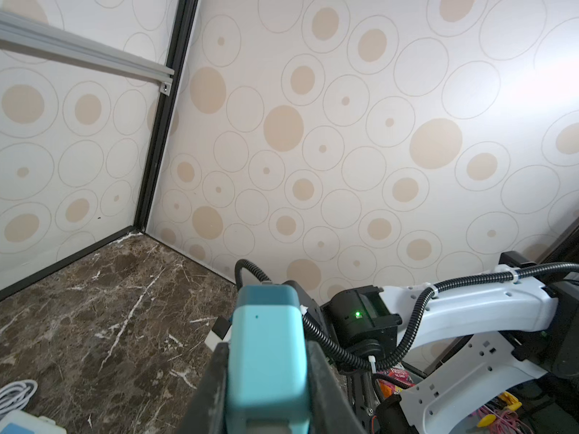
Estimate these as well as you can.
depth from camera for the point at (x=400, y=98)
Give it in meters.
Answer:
0.576 metres
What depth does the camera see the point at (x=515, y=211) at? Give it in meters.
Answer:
0.615 metres
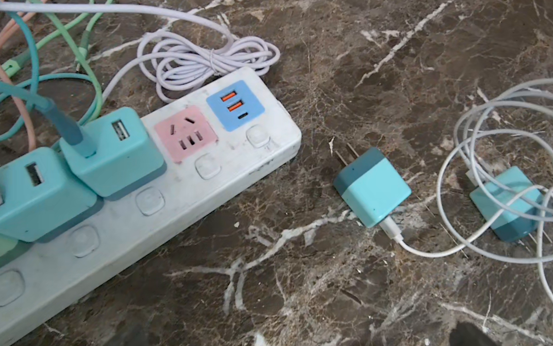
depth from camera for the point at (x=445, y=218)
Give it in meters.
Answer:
0.235 metres
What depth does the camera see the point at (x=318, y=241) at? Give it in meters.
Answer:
0.232 metres
